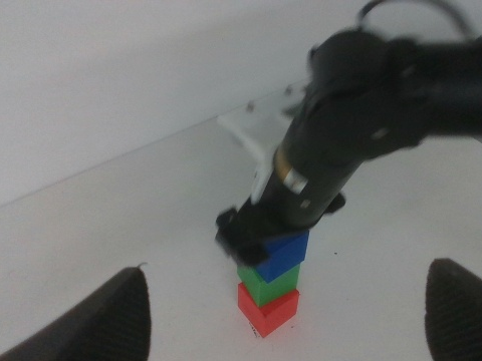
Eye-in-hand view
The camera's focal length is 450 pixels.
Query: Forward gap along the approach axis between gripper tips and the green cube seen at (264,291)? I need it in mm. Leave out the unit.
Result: 298
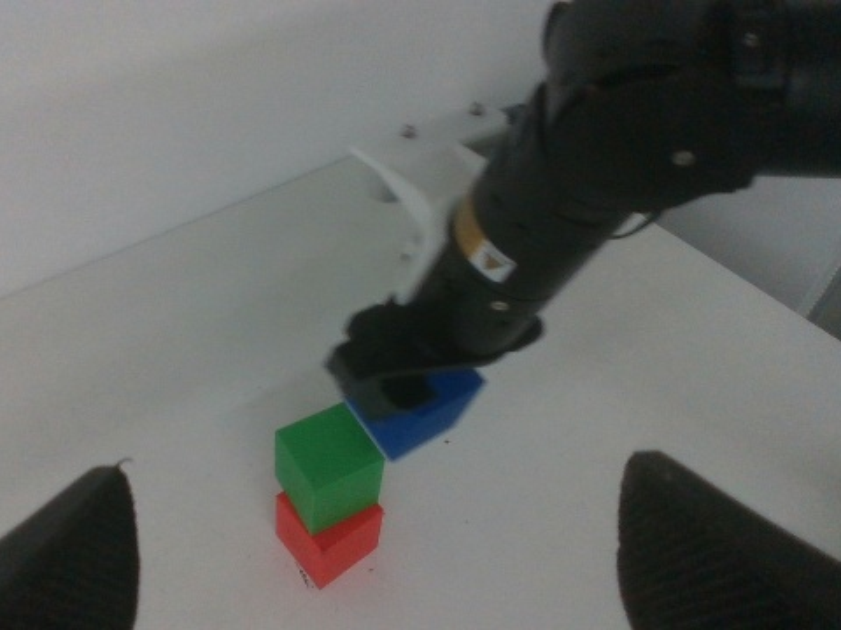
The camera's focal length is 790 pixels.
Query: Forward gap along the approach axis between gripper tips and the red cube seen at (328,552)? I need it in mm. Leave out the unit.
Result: 305
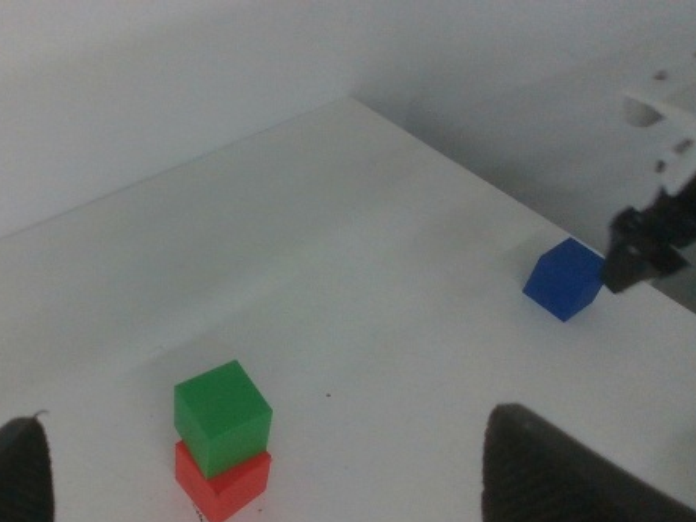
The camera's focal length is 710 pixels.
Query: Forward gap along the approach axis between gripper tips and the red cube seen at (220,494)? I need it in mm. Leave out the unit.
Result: 304
